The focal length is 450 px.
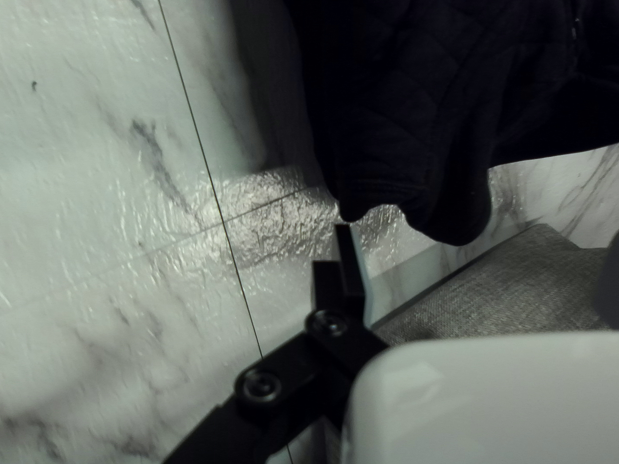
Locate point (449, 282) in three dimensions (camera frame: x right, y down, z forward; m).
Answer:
(0.116, 0.042, 0.381)

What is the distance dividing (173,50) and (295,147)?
9.2 centimetres

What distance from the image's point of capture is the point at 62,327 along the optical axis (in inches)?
8.94

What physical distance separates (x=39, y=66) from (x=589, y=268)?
40.7 centimetres

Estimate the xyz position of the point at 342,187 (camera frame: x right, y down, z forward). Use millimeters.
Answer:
(16, -22, 225)

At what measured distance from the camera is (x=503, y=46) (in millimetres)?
224

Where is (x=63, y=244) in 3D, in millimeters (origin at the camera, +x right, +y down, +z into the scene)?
(-121, 6, 219)

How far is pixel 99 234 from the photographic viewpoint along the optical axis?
0.227 metres

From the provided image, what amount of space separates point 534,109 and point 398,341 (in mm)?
174

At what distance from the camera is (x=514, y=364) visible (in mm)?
76

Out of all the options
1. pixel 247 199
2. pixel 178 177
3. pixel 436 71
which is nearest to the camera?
pixel 436 71

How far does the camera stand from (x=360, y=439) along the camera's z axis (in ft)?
0.225

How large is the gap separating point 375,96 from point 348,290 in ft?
0.417

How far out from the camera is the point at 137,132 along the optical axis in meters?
0.227

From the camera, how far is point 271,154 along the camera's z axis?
275mm

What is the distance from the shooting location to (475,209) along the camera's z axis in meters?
0.244

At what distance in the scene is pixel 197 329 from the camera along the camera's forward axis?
0.273 metres

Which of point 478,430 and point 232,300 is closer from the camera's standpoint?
point 478,430

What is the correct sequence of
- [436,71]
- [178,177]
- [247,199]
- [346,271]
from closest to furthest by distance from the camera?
[346,271] < [436,71] < [178,177] < [247,199]

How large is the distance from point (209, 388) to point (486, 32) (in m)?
0.255

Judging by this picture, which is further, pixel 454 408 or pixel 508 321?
pixel 508 321

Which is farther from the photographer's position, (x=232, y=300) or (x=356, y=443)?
(x=232, y=300)

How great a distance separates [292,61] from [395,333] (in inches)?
7.95
